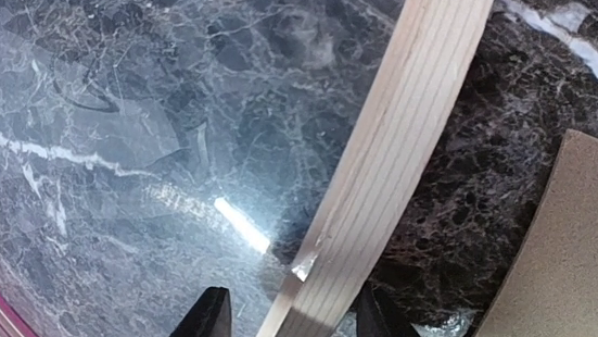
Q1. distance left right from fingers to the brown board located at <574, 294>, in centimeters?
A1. right: 8.6 cm

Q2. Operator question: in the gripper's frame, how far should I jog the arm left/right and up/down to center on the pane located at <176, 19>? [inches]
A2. left: 1.6 in and up: 2.6 in

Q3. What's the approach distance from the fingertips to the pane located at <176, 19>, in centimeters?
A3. roughly 6.1 cm

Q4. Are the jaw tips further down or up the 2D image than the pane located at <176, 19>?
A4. down

